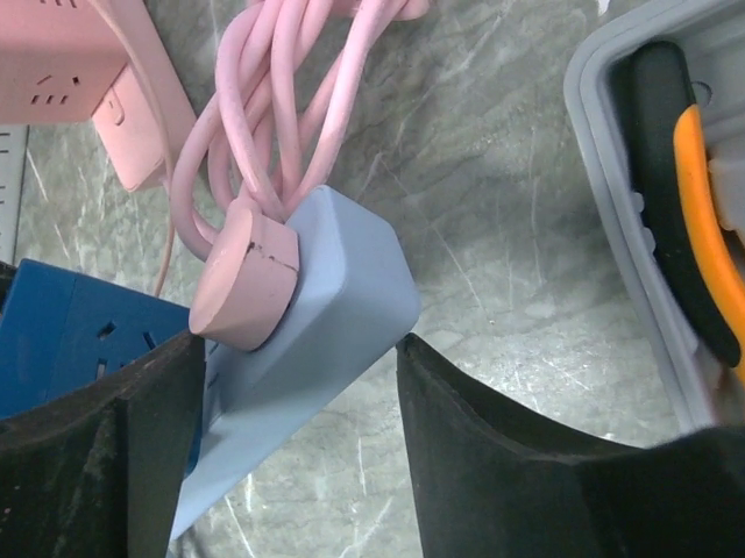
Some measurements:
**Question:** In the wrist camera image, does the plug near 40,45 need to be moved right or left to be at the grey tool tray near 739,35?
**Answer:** right

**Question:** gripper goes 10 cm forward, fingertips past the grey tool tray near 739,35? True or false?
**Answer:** True

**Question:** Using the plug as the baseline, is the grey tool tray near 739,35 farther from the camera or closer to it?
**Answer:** closer

